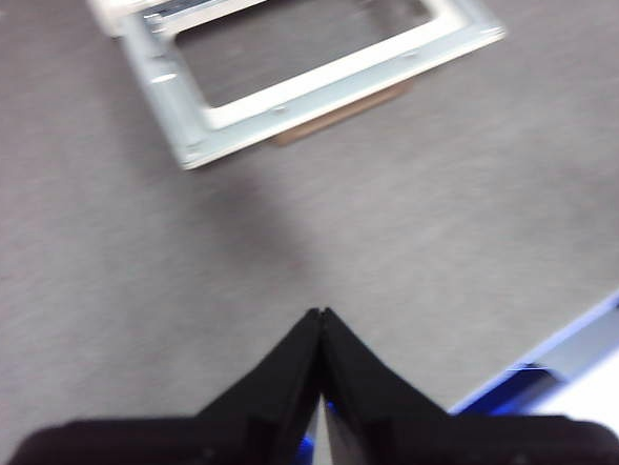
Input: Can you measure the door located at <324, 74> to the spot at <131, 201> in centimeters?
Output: 18.7cm.
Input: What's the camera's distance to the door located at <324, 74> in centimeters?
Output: 38.0cm.
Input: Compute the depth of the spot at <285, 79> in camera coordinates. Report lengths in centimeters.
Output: 43.5cm.
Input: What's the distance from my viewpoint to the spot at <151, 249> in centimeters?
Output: 37.9cm.
